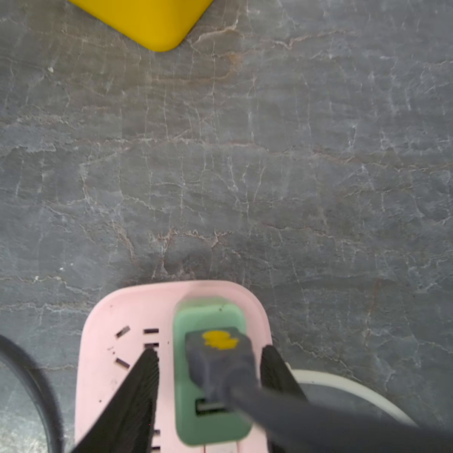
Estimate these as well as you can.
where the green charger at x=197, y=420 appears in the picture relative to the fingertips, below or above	Below
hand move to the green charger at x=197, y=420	Left 0.003 m / down 0.010 m / back 0.012 m
